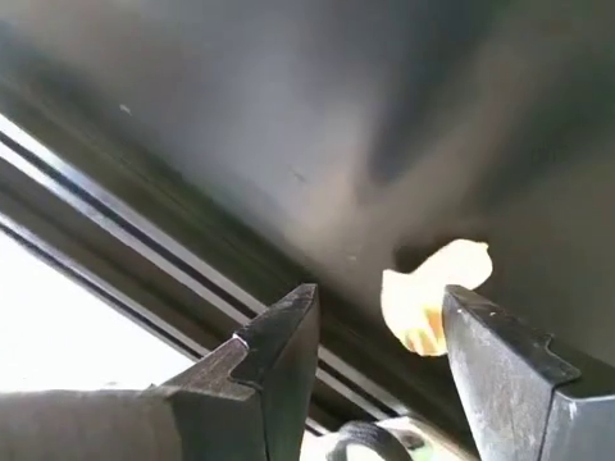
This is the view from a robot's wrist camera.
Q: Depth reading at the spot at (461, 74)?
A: 3.3in.
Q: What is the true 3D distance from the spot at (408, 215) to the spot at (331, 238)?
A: 1.0in.
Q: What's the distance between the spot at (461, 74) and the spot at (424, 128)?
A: 0.6in.
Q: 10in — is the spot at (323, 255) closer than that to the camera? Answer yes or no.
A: Yes.
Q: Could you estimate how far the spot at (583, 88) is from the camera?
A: 3.0in.
